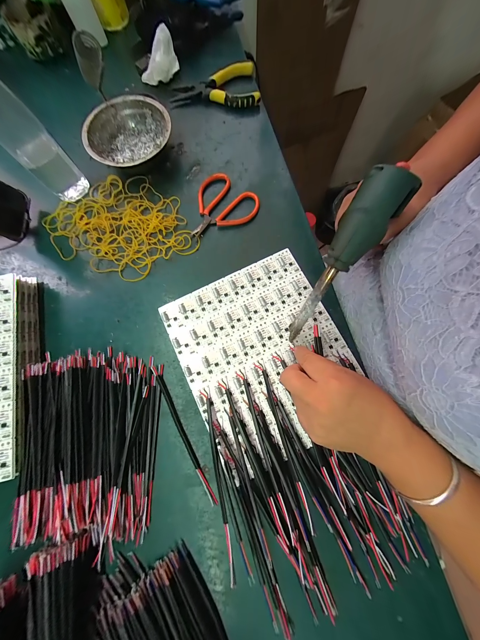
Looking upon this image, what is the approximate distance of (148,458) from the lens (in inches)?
9.47

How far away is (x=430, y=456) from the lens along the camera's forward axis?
0.172 meters

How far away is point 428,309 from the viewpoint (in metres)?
0.164

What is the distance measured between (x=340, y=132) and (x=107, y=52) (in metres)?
0.651

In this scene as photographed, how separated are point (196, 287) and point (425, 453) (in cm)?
29.4

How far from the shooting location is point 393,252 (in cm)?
19.7

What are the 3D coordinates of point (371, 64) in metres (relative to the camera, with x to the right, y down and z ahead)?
(0.349, -0.675, 0.544)

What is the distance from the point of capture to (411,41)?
533mm

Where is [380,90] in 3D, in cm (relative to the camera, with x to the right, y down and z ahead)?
(41.4, -67.9, 60.7)

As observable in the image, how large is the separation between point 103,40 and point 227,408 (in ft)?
2.162

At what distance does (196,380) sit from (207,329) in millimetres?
66

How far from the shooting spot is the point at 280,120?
23.35 inches

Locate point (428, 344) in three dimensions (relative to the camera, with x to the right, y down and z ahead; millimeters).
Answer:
(149, 19, 162)

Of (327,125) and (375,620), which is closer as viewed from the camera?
(375,620)

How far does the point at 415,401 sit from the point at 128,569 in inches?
13.11

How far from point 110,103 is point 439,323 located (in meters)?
0.502

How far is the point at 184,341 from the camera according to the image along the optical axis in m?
0.273

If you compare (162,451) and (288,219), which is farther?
(288,219)

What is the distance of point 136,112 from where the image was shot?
1.051 ft

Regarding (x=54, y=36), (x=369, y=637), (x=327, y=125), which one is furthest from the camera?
(x=327, y=125)

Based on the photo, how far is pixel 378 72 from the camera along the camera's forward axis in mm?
564

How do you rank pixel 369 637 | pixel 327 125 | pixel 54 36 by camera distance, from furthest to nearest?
pixel 327 125 > pixel 54 36 > pixel 369 637

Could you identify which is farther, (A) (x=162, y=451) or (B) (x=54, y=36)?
(B) (x=54, y=36)
